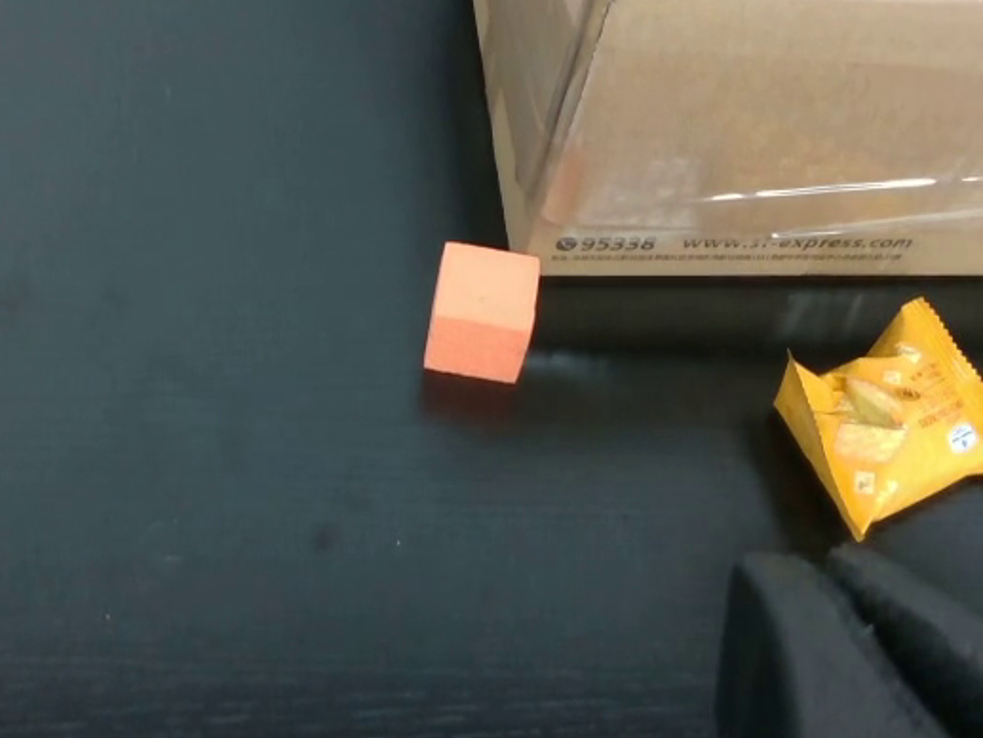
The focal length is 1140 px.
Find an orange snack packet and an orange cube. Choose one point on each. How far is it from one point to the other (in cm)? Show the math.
Orange snack packet: at (888, 425), depth ≈ 41.6 cm
Orange cube: at (481, 322), depth ≈ 42.1 cm
Offset across the image ≈ 15.0 cm
Depth offset = 42.1 − 41.6 = 0.5 cm
Straight-line distance = √(offset across the image² + depth offset²) = √(15.0² + 0.5²) = 15.0 cm
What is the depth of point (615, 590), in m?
0.40
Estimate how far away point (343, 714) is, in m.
0.37
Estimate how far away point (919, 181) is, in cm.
42.3
